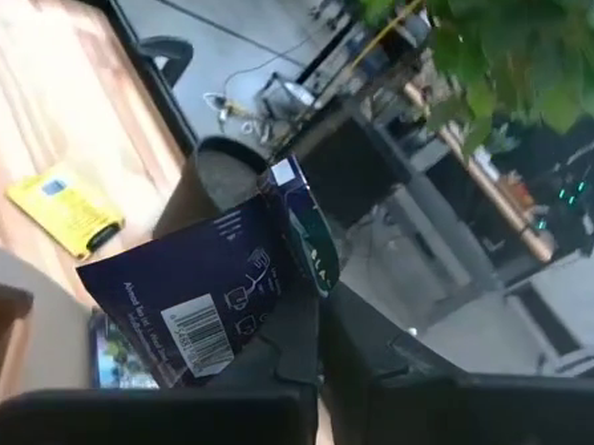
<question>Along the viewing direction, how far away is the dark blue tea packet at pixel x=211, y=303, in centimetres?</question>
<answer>10.3</answer>
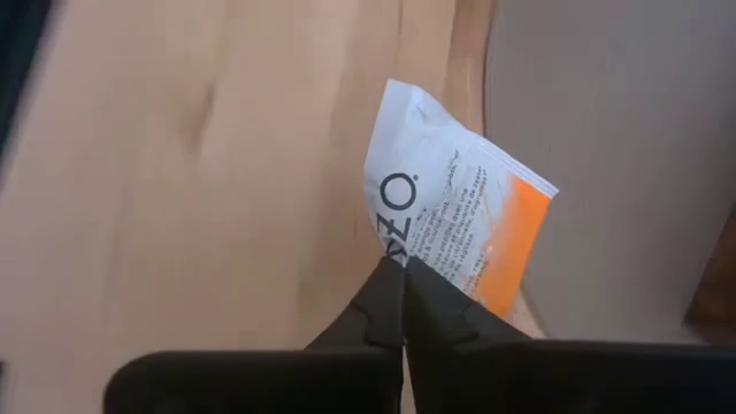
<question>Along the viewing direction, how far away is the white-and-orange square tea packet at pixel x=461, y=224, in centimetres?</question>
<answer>11.7</answer>
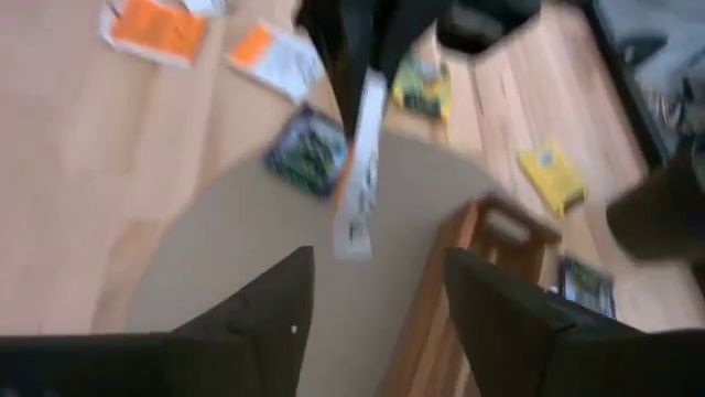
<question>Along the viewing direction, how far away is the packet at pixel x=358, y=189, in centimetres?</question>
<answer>11.4</answer>
